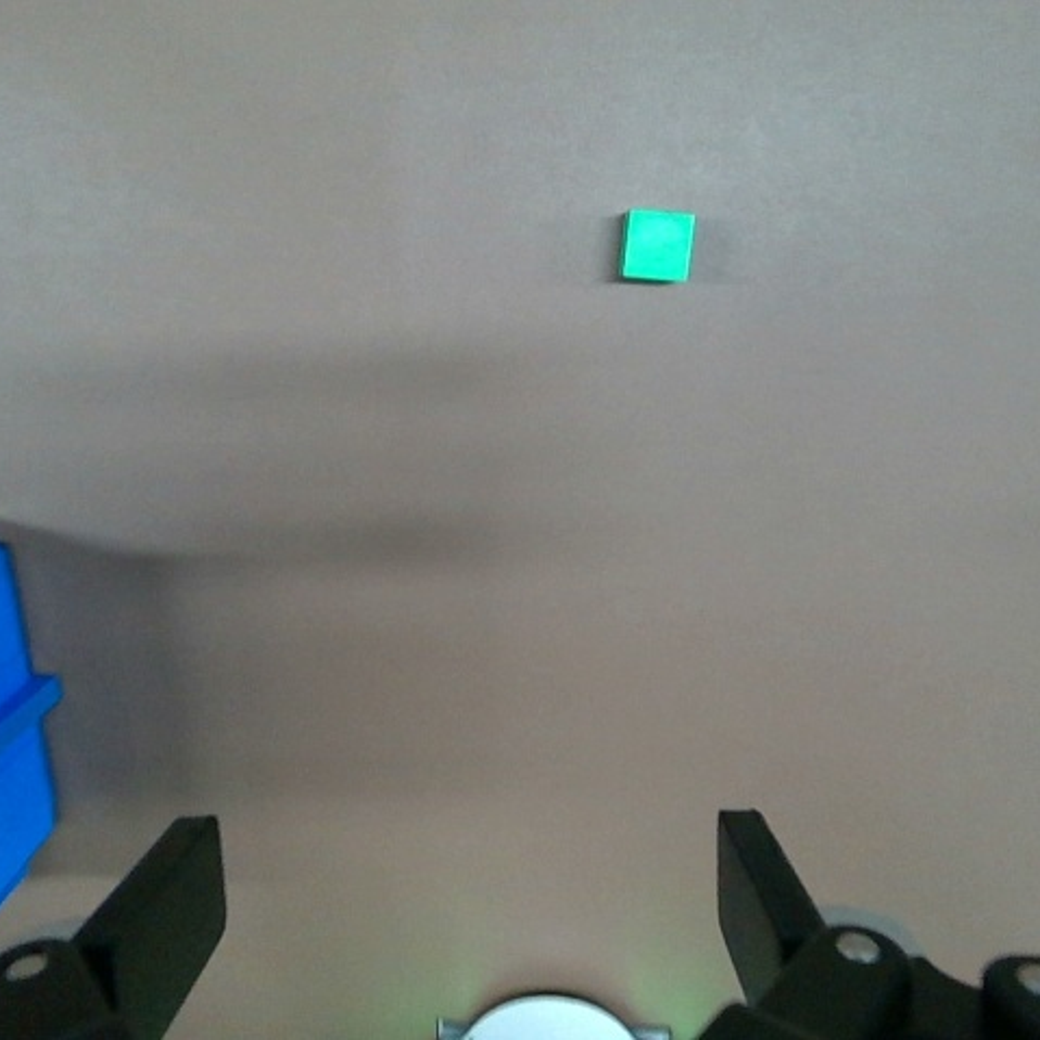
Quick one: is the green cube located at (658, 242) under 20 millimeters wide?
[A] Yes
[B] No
B

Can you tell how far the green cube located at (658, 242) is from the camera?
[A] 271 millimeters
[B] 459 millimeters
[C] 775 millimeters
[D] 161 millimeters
B

